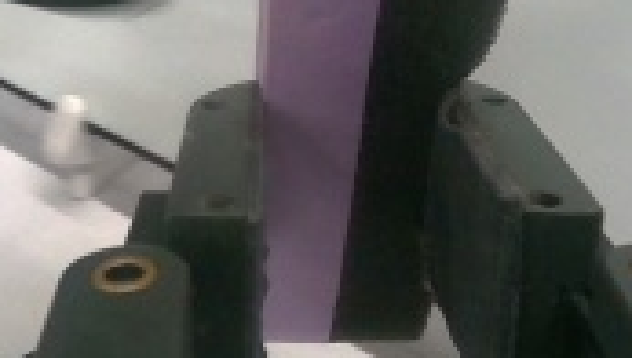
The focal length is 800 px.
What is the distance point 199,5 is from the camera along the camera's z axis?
226 millimetres

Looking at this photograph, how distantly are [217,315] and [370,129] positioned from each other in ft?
0.111

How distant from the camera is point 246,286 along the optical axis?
7.5cm

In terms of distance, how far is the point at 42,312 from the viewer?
0.234 meters

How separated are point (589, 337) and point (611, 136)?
4.08 inches

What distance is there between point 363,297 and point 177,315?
51mm

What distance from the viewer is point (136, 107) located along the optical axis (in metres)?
0.239

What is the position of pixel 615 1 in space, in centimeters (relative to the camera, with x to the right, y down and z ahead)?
(6.3, -3.7, 16.6)

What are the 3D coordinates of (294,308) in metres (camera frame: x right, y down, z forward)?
(-0.003, 0.018, 0.114)

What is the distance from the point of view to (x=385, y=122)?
9.8cm

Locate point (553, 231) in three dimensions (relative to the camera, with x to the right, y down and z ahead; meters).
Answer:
(0.022, 0.005, 0.075)

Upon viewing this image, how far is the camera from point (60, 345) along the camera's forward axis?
0.061 meters

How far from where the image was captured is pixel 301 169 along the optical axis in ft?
0.328

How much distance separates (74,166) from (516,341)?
203 mm

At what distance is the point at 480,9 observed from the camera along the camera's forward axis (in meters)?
0.091

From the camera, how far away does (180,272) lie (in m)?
0.071
